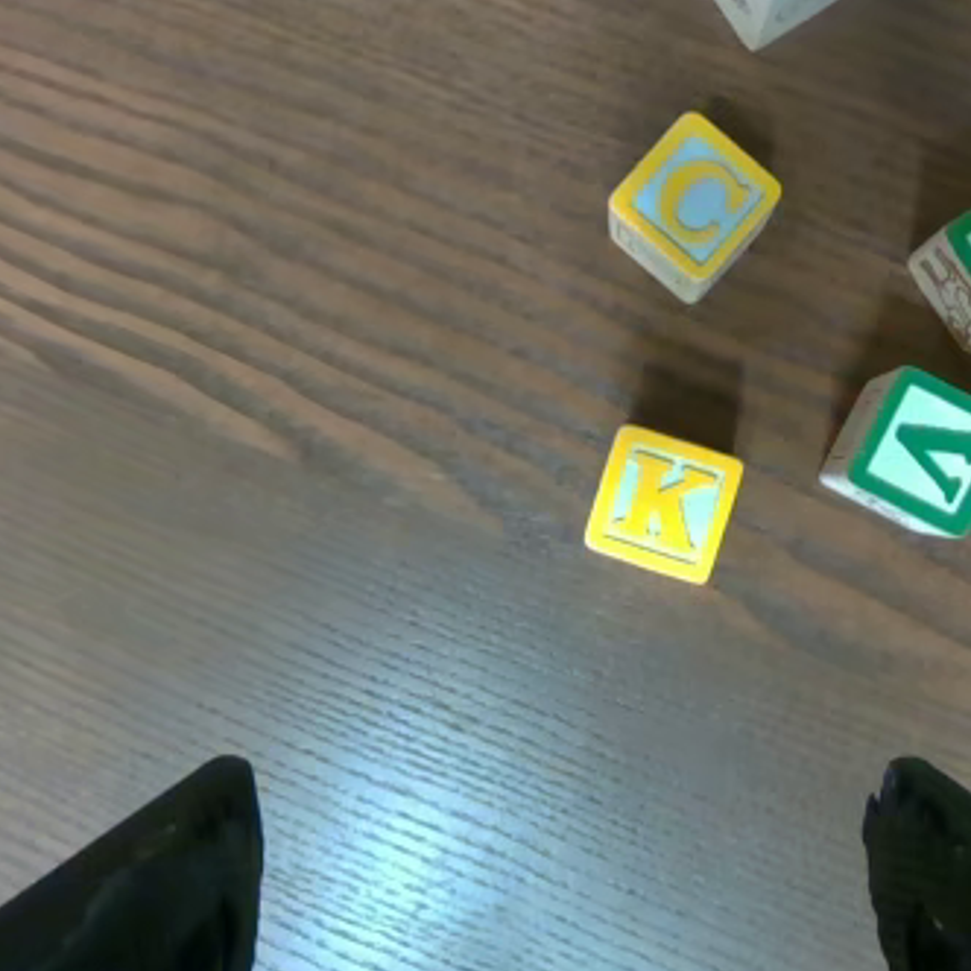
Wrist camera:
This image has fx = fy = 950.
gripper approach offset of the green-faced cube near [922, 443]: 126 mm
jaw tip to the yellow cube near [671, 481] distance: 130 mm
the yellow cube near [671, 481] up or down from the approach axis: down
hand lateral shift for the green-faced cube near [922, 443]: 83 mm right
